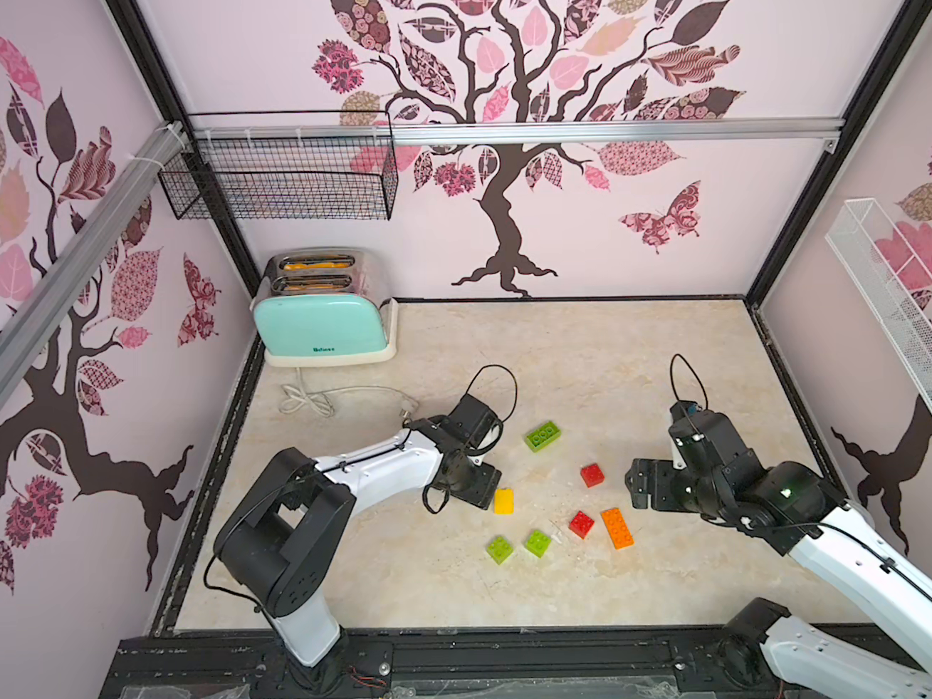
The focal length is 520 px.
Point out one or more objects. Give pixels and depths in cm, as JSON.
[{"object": "long green lego brick", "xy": [539, 440], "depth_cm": 97.7}, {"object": "mint green toaster", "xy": [310, 300], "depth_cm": 100.6}, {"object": "orange lego brick", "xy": [615, 522], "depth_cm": 88.9}, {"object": "red lego brick", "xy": [582, 524], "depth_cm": 87.2}, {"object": "green lego brick", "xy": [538, 543], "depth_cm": 85.6}, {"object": "green lego brick", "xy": [500, 548], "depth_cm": 85.5}]
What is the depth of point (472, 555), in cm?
86.3
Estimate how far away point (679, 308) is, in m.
1.230
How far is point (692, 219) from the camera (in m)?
1.116
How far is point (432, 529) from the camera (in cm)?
89.1
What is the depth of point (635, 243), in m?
1.168
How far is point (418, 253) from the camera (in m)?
1.200
